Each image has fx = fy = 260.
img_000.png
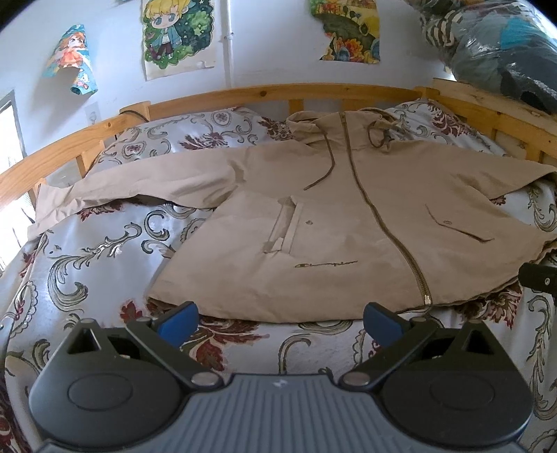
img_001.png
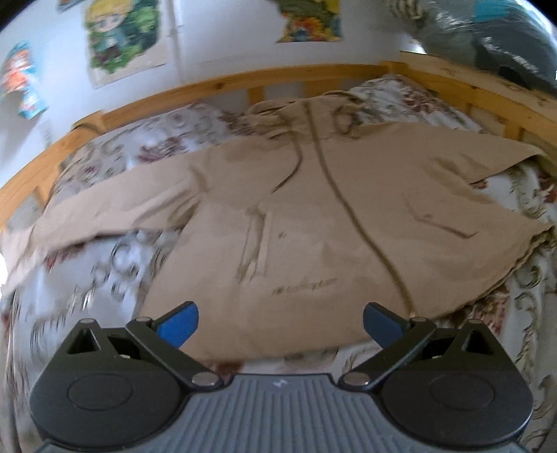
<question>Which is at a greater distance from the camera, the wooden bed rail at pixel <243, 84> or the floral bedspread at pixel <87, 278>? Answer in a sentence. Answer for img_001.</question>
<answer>Out of the wooden bed rail at pixel <243, 84> and the floral bedspread at pixel <87, 278>, the one further from the camera is the wooden bed rail.</answer>
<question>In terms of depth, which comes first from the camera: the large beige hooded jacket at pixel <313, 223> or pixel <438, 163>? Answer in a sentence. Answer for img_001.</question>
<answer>Of pixel <438, 163> and the large beige hooded jacket at pixel <313, 223>, the one nearer the lens is the large beige hooded jacket at pixel <313, 223>.</answer>
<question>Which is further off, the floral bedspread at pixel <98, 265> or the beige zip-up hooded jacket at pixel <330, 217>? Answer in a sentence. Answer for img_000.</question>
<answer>Of the floral bedspread at pixel <98, 265> and the beige zip-up hooded jacket at pixel <330, 217>, the more distant from the viewpoint is the beige zip-up hooded jacket.</answer>
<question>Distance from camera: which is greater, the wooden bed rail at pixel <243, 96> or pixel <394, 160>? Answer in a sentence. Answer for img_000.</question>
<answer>Checking the wooden bed rail at pixel <243, 96> against pixel <394, 160>, the farther from the camera turns out to be the wooden bed rail at pixel <243, 96>.</answer>
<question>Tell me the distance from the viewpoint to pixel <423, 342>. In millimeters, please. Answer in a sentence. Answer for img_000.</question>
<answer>The picture puts pixel <423, 342> at a depth of 73 mm.</answer>
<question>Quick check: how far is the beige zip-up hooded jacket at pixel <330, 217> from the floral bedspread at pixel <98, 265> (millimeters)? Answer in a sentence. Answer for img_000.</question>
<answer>In the real scene, the beige zip-up hooded jacket at pixel <330, 217> and the floral bedspread at pixel <98, 265> are separated by 346 mm, point to point.</answer>
